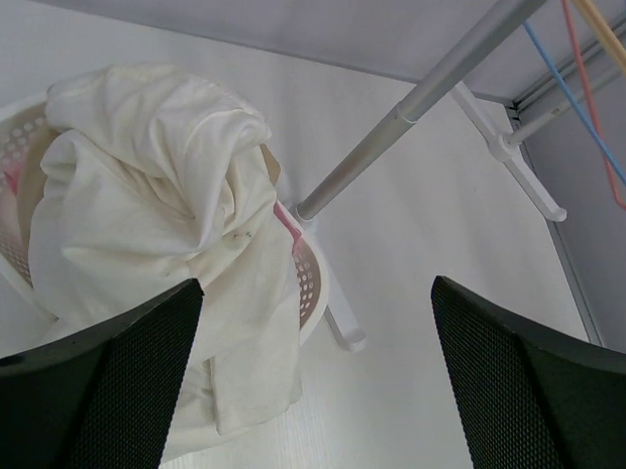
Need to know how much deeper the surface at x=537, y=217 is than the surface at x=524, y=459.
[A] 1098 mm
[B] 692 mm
B
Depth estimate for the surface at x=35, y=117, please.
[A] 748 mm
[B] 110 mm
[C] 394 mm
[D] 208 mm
C
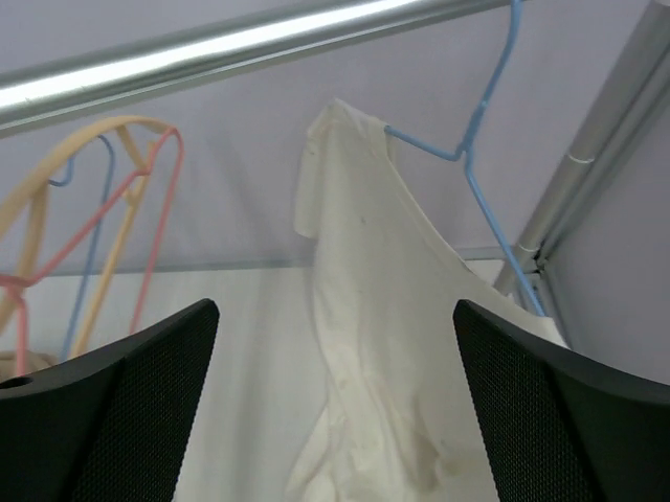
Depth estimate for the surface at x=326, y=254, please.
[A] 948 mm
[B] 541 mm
B
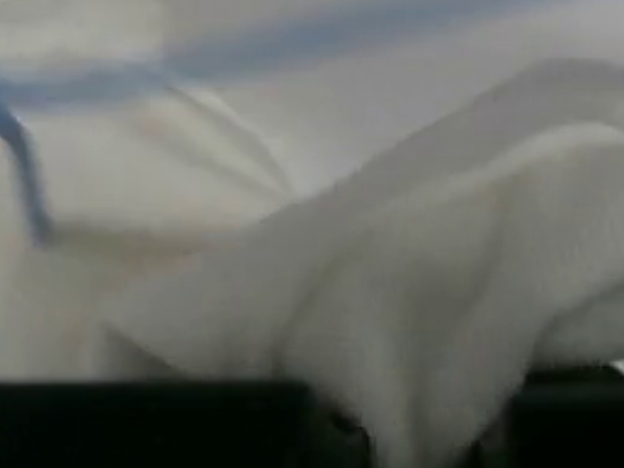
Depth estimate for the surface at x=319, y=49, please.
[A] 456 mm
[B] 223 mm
A
